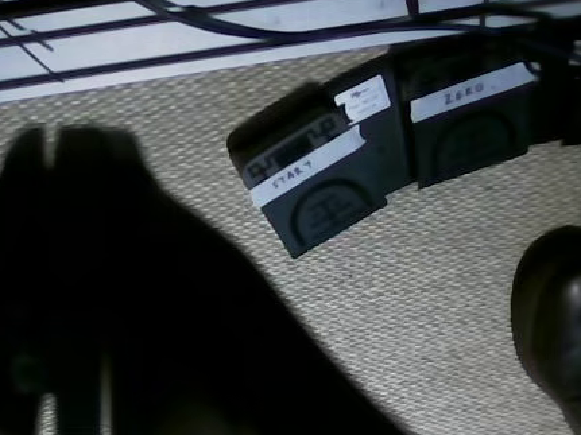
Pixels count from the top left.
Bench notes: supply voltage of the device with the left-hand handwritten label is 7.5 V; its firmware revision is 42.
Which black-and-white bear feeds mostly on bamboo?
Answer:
The giant panda
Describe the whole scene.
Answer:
Dark, flat devices with handwritten labels on pale strips lie on a beige, textured surface. Dark cables run across a white area with dark stripes along the top. A large blurry dark shape fills the lower left, and a shiny, rounded dark object sits at the right edge.
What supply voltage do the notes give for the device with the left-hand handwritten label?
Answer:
7.5 V
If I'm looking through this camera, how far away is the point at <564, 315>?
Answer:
Maybe 0.76 m.
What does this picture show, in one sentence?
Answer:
It shows a close view of labelled black devices on a woven beige surface, with cables above and a large dark shape in the foreground.
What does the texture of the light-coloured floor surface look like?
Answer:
It has a coarse, woven-looking texture, like carpet or matting.
